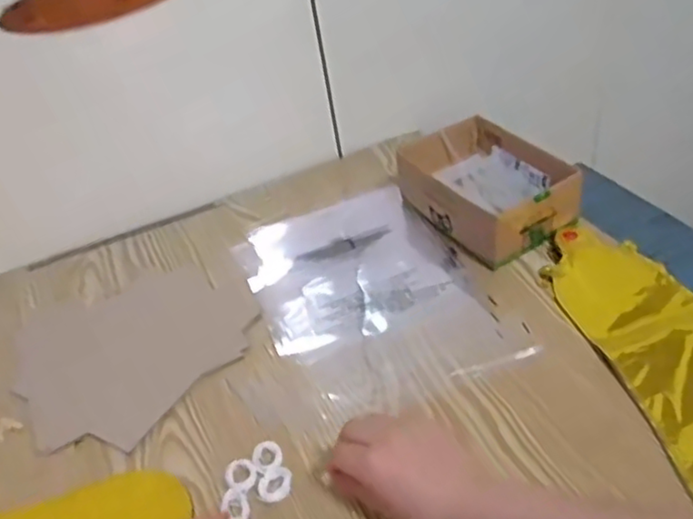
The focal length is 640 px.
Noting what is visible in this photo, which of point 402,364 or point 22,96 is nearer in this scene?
point 402,364

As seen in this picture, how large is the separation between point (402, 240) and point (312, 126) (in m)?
0.23

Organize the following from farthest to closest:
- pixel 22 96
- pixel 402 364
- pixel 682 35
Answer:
pixel 682 35, pixel 22 96, pixel 402 364

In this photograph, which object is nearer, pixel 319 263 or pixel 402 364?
pixel 402 364

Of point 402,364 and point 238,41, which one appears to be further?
point 238,41

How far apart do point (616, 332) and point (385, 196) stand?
323 mm

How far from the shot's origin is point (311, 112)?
857 millimetres

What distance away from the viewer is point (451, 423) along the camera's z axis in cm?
53.9

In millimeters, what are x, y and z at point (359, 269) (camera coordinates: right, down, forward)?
(14, 11, 697)

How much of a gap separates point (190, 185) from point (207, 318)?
0.723ft

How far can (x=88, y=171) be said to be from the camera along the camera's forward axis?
2.537 ft

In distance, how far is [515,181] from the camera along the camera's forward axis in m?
0.75

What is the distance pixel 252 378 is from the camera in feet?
2.00

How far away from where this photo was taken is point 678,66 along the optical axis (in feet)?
4.51

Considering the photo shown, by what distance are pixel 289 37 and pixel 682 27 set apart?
953mm

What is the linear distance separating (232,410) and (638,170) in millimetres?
1406

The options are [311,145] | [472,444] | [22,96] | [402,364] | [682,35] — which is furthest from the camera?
[682,35]

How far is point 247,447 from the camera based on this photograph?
553mm

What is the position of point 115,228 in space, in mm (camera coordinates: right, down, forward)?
(-288, -39, 814)

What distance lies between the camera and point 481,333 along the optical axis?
615 millimetres

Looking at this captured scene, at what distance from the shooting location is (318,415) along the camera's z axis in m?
0.57

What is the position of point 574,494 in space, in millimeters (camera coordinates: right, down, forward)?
(172, 178, 476)

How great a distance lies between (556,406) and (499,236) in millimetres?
191
